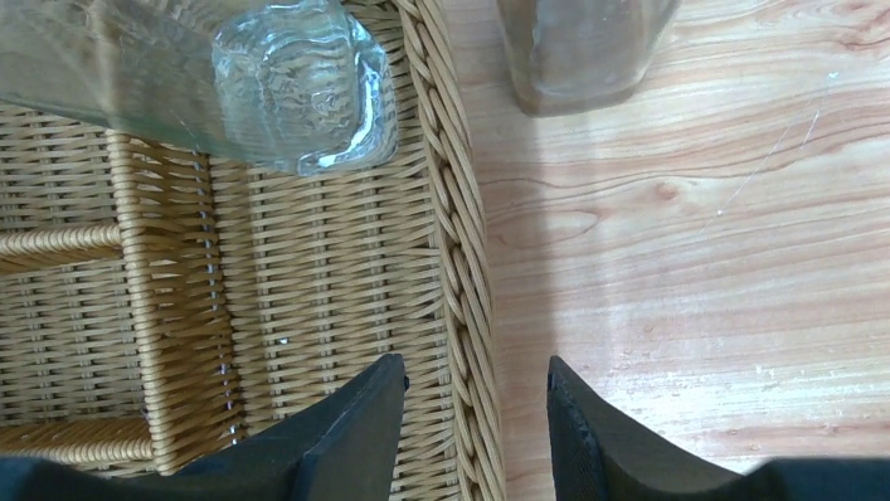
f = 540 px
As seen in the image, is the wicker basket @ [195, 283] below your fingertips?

no

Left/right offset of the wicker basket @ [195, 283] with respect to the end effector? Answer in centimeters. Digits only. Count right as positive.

-12.1

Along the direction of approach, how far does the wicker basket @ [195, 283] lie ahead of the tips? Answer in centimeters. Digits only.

7.2

